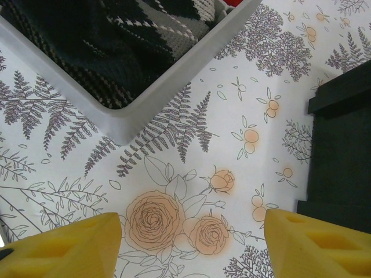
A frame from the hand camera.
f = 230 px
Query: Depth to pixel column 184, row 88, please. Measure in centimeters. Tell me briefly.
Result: Along the camera's viewing axis, pixel column 184, row 88 is 17.8 centimeters out.
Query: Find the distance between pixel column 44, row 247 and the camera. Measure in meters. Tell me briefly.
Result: Pixel column 44, row 247 lies at roughly 0.070 meters from the camera.
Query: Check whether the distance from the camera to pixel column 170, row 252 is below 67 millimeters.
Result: no
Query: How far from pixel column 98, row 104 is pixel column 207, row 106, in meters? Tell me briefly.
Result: The distance separating pixel column 207, row 106 and pixel column 98, row 104 is roughly 0.110 meters.
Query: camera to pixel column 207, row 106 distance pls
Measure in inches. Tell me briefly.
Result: Pixel column 207, row 106 has a depth from the camera of 7.1 inches.
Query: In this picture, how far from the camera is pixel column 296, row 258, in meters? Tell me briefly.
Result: Measured from the camera, pixel column 296, row 258 is 0.067 meters away.
